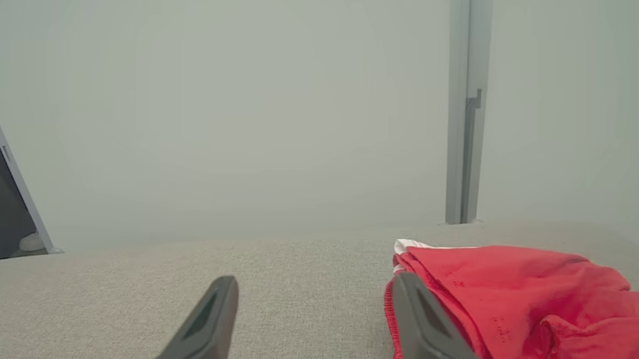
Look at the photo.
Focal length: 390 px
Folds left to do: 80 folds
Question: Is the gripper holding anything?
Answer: No, its fingers are apart with nothing gripped between them.

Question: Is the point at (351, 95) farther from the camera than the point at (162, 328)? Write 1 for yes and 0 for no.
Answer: 1

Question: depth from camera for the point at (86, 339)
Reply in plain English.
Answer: I'd estimate 34.0 centimeters.

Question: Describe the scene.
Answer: A crumpled red cloth with a bit of white at its edge lies on a speckled, light greyish-beige surface. Two dark gripper fingers reach in from the bottom. Behind are plain pale panels with a vertical metal-looking strip, and a dark area shows at the far left.

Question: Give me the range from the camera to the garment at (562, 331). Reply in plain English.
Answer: 21.8 centimeters, roughly.

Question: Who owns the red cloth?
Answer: I can't tell from the photo who owns it.

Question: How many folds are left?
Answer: 80 folds

